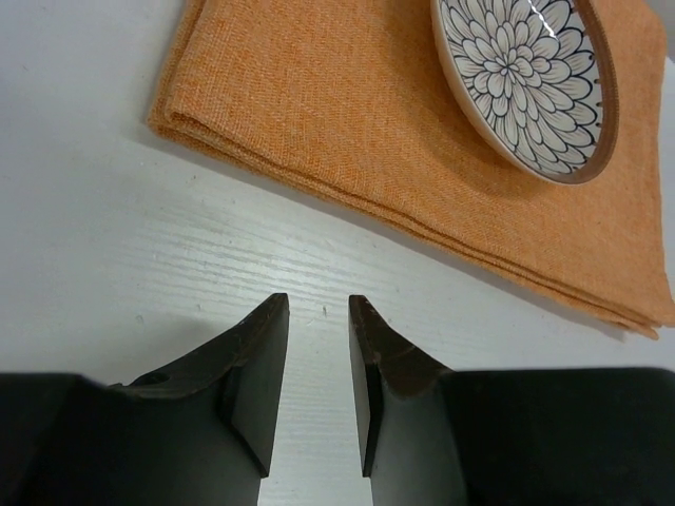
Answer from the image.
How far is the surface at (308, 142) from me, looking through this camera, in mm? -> Approx. 204 millimeters
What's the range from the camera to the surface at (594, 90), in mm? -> Approx. 341 millimeters
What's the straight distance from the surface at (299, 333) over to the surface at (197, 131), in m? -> Approx. 0.106 meters
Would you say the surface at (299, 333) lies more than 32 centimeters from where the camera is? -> No
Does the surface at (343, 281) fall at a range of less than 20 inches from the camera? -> Yes
